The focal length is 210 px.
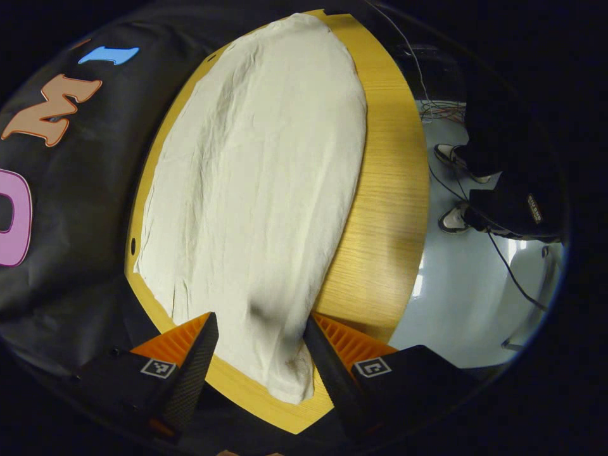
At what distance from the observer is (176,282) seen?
0.229m

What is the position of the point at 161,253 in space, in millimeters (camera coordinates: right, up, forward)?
(-229, -46, 267)

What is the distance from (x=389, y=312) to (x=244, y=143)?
0.687 ft

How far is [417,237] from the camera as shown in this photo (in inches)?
4.21

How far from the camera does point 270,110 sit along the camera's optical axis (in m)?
0.173

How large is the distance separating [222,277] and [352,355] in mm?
143

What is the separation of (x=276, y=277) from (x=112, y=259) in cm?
59.6

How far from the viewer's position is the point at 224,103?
20.8 cm

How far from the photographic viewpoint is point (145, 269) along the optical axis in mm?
309

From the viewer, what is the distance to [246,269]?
0.533ft

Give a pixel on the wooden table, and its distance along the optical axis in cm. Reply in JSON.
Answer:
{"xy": [385, 208], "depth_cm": 11.8}

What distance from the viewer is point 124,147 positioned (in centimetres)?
36.7

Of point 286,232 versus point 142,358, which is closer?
point 142,358

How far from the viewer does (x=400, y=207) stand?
0.114 m

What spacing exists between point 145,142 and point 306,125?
1.974ft

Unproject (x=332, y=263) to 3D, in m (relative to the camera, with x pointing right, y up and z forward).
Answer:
(0.019, -0.026, 0.133)

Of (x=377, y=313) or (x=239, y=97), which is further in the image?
(x=239, y=97)

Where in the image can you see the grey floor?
(461, 298)

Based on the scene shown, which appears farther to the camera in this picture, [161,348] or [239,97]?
[239,97]
